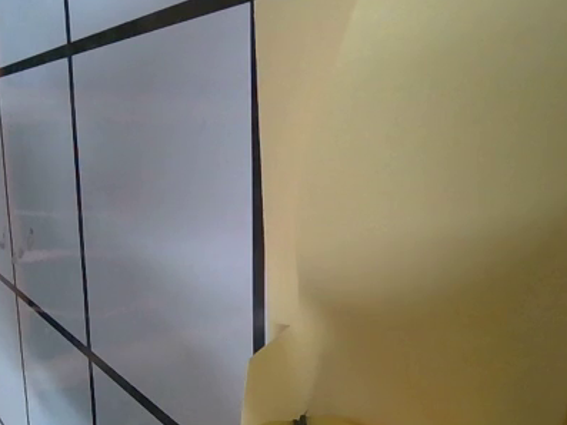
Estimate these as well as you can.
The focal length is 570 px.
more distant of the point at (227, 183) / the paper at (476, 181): point at (227, 183)
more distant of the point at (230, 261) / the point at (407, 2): point at (230, 261)
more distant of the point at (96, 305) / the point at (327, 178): point at (96, 305)
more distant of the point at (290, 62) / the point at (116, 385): point at (116, 385)
